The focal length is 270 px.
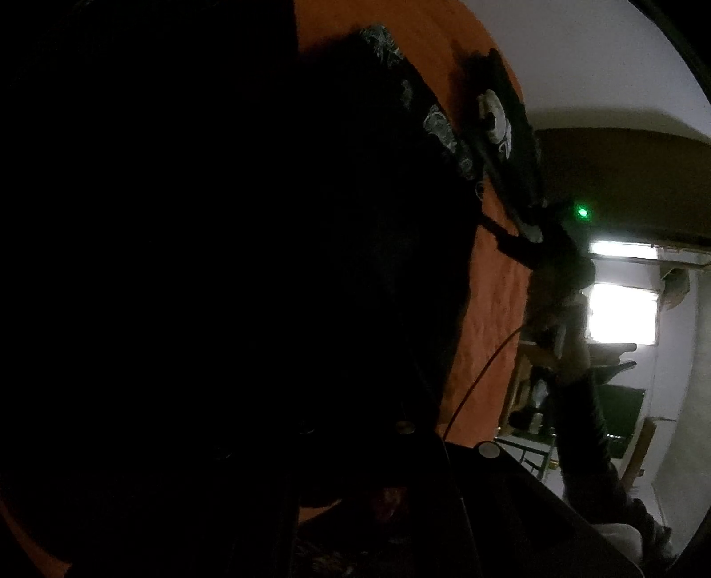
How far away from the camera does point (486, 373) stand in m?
0.558

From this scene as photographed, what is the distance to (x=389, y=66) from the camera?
0.217 metres

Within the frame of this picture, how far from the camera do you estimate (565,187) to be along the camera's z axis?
0.898m

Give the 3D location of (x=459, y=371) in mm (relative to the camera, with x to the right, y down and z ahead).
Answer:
(186, 127, 443)

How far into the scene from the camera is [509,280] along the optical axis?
57.5cm

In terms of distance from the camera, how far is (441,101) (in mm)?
307

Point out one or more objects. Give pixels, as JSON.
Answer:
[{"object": "bright window", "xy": [622, 313]}]

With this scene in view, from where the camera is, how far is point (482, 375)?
0.536m

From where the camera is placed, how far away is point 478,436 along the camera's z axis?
0.610m

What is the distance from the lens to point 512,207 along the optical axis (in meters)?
0.516

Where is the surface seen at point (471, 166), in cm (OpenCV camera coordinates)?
(18.6, -20.9, 36.9)
